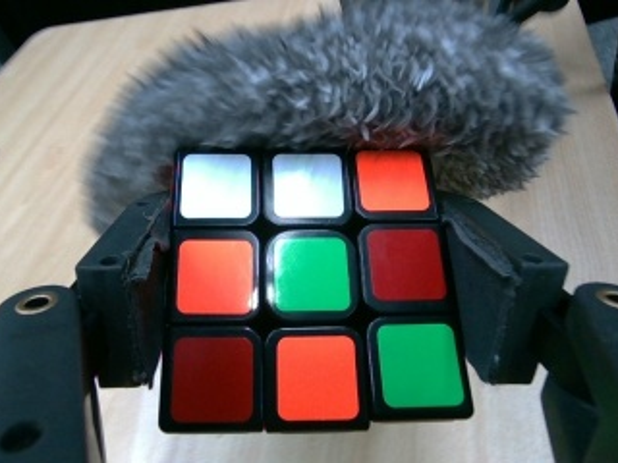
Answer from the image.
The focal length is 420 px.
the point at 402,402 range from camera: 3.2 in
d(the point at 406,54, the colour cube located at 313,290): 2.4 in
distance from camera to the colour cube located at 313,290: 3.4 in
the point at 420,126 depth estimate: 4.3 in
